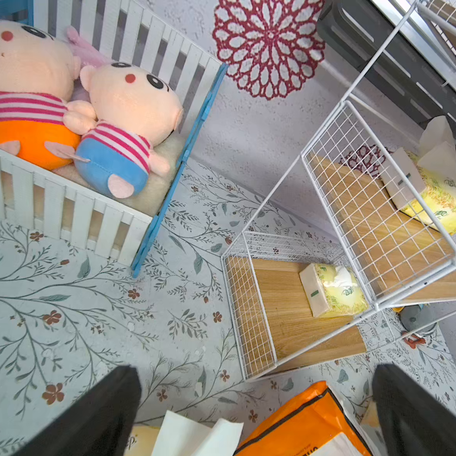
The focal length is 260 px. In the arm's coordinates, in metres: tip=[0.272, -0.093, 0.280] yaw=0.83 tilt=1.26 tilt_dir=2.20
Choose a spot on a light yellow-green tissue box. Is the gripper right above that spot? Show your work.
Light yellow-green tissue box: at (334, 292)
Where the gripper would land: (117, 445)
Error right in the image ~ 0.295 m
Error up in the image ~ 0.225 m
Image right, in the arm's axes = (cos(yaw), sin(yaw)) = (cos(0.83), sin(0.83)) = (0.675, 0.738)
Image up, in the arm's axes = (-sin(yaw), cos(yaw)) = (-0.738, 0.675)
Move = error right * image right + error up * image up = 0.295 * (0.675, 0.738) + 0.225 * (-0.738, 0.675) = (0.033, 0.370) m
New position = tip + move = (0.272, -0.093) + (0.033, 0.370) = (0.305, 0.277) m
Length of the move = sqrt(0.033**2 + 0.370**2) = 0.371 m
Lined up (within 0.02 m)? 0.371 >= 0.02, so no
